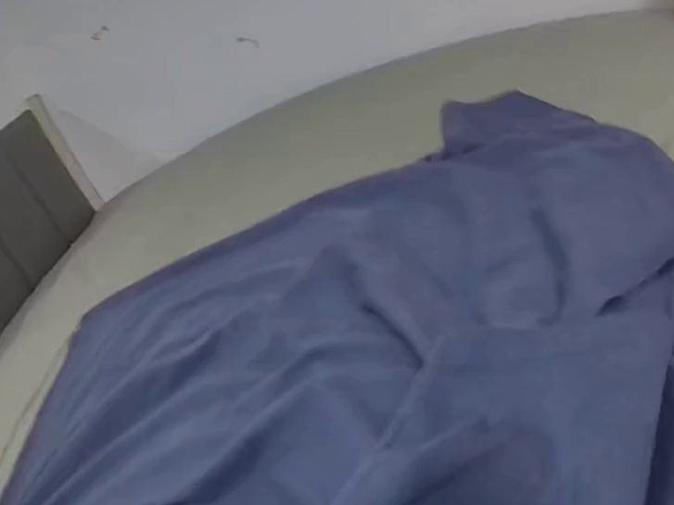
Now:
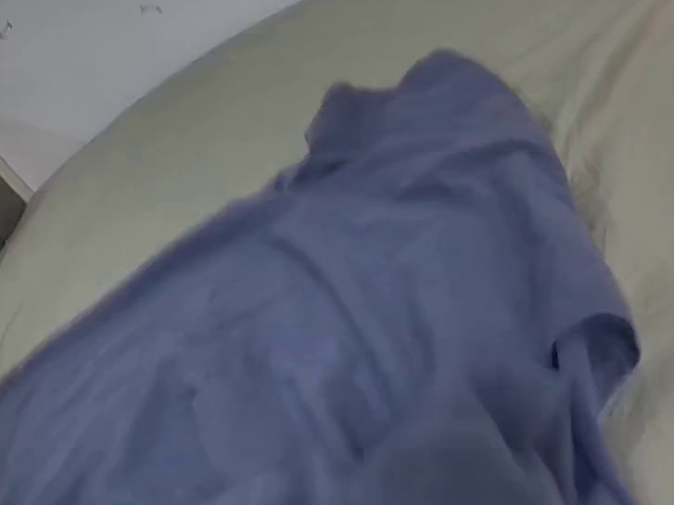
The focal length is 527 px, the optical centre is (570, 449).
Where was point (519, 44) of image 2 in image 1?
[657, 136]
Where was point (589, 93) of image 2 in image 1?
out of view
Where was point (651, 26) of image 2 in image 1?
out of view
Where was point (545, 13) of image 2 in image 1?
out of view
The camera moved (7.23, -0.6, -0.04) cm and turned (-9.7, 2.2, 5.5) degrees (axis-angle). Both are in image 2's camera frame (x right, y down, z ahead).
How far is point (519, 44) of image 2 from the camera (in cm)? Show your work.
Match in image 1: (657, 136)
Lens distortion: too large to triangulate
Estimated depth ≈ 34.7 cm
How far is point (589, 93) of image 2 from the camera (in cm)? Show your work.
Match in image 1: out of view, so can't triangulate
Estimated depth ≈ 29.1 cm
